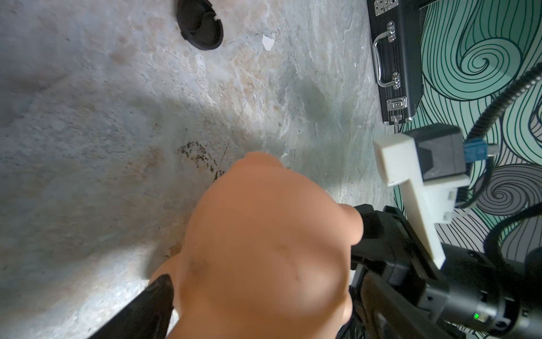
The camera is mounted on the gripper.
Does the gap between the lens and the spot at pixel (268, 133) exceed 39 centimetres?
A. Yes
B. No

B

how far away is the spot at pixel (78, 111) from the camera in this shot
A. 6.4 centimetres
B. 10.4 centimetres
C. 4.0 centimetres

B

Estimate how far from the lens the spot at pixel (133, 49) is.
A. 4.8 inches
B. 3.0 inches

A

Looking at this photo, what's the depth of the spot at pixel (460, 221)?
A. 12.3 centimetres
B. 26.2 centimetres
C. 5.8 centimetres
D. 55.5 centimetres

D

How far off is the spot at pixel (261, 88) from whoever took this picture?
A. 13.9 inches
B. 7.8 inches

B

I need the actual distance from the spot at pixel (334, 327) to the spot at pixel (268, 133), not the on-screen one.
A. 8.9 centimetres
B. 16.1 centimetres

B

